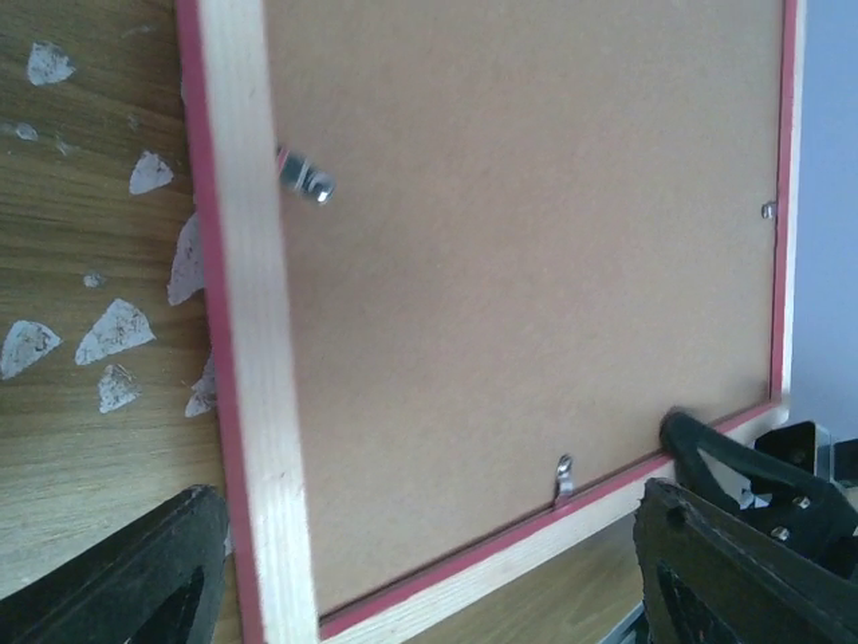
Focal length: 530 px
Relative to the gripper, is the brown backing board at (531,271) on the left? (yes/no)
no
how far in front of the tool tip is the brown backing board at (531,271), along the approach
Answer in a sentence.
Only counting the approach direction, the brown backing board at (531,271) is forward of the fingertip plane by 119 millimeters.
